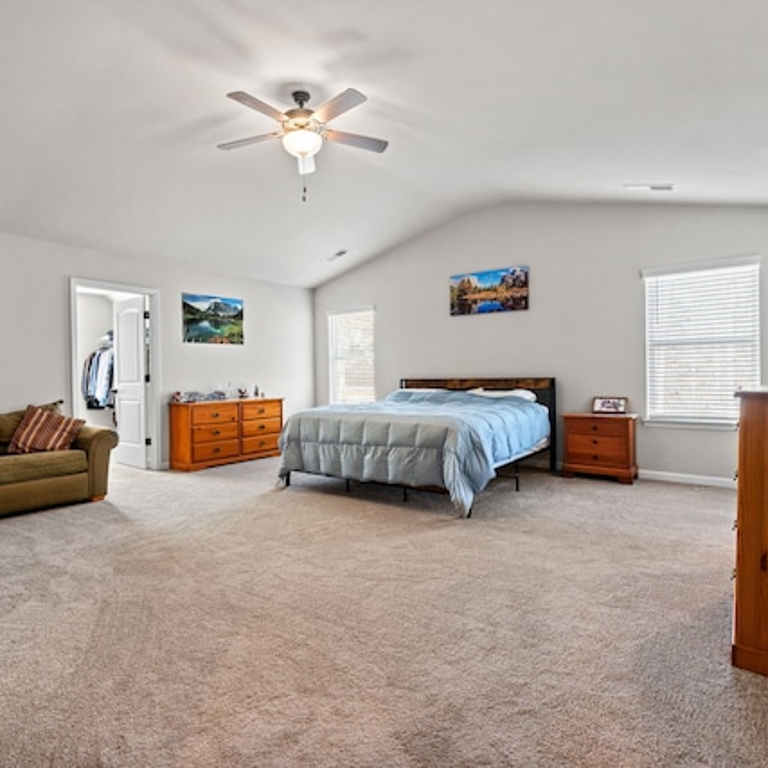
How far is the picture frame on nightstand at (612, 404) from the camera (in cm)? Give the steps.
Edges: (591, 405), (629, 406)
True span ≈ 37.8 cm
Apparent span = sqrt((629 - 591)^2 + (406 - 405)^2) = 38 px
Focal length ≈ 560 px
Depth = focal length * true span / apparent span = 560 * 37.8 / 38 = 557.1 cm
